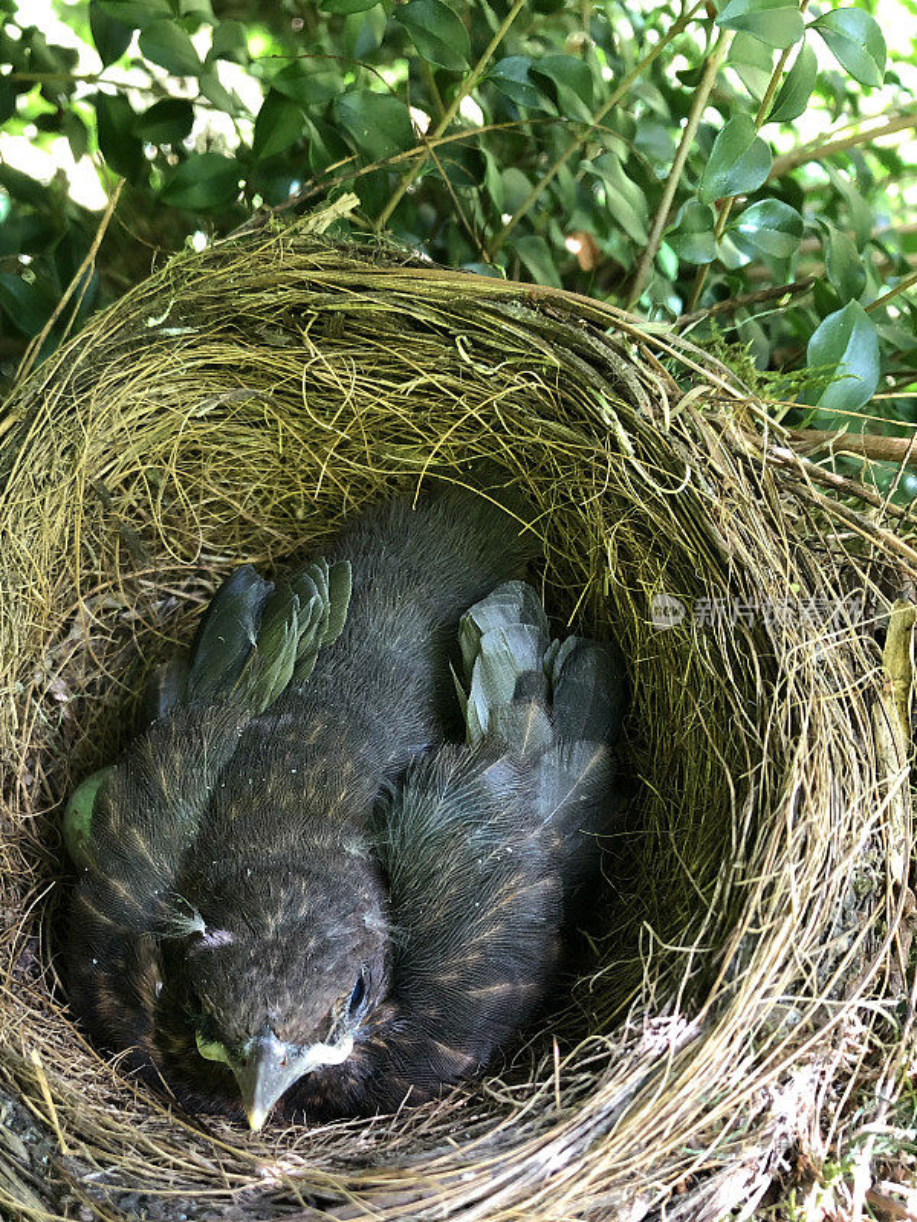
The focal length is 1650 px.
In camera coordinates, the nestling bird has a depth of 24.2 cm.
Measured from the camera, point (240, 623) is 26.5 cm away.
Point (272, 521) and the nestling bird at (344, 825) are 7.4 cm apart.
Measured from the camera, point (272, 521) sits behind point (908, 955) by 6.4 cm.
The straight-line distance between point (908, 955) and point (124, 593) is 14.0 cm.
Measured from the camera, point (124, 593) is 28.1 cm away.
